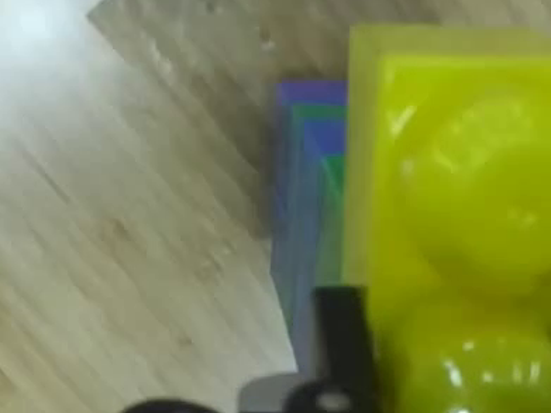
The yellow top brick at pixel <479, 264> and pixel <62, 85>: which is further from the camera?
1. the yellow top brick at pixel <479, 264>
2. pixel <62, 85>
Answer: 2
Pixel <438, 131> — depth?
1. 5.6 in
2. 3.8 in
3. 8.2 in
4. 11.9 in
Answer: 1
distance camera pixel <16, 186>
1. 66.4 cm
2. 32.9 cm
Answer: 2
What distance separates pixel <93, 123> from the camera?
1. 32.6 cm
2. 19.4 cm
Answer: 1
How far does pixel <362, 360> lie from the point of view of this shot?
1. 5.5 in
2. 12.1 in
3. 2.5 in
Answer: 1
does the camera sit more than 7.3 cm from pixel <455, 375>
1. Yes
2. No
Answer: 1
